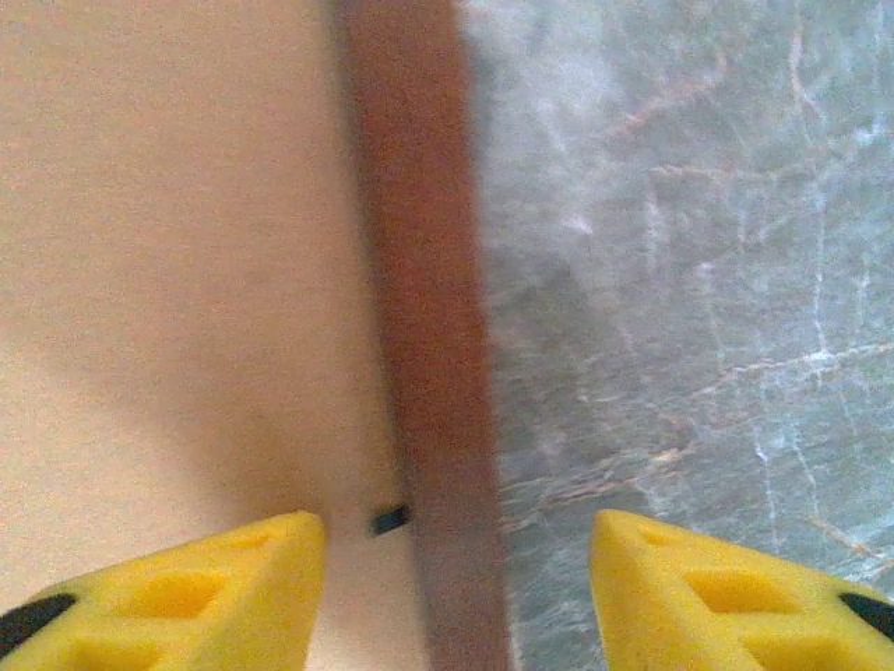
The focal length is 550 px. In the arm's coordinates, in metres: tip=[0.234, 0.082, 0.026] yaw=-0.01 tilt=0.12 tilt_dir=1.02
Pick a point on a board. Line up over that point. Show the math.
Board: at (183, 252)
Going straight down, the gripper lands at: (450, 495)
Offset right in the picture ≈ -0.041 m
Offset up in the picture ≈ 0.047 m
Picture right, in the arm's axes = (cos(yaw), sin(yaw)) = (cos(-0.01), sin(-0.01)) = (1.000, -0.010)
Picture up, in the arm's axes = (-sin(yaw), cos(yaw)) = (0.010, 1.000)
Move = offset right × picture right + offset up × picture up = -0.041 × (1.000, -0.010) + 0.047 × (0.010, 1.000) = (-0.041, 0.047) m
New position = tip + move = (0.234, 0.082) + (-0.041, 0.047) = (0.193, 0.129) m
Length of the move = √((-0.041)² + 0.047²) = 0.062 m
Already lined up (within 0.02 m)? 0.062 ≥ 0.02, so no
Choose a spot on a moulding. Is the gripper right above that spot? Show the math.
Moulding: at (421, 280)
Going straight down, the gripper lands at: (450, 495)
Offset right in the picture ≈ -0.004 m
Offset up in the picture ≈ 0.042 m
Picture right, in the arm's axes = (cos(yaw), sin(yaw)) = (cos(-0.01), sin(-0.01)) = (1.000, -0.010)
Picture up, in the arm's axes = (-sin(yaw), cos(yaw)) = (0.010, 1.000)
Move = offset right × picture right + offset up × picture up = -0.004 × (1.000, -0.010) + 0.042 × (0.010, 1.000) = (-0.004, 0.042) m
New position = tip + move = (0.234, 0.082) + (-0.004, 0.042) = (0.230, 0.124) m
Length of the move = √((-0.004)² + 0.042²) = 0.042 m
Lined up (within 0.02 m)? 0.042 ≥ 0.02, so no
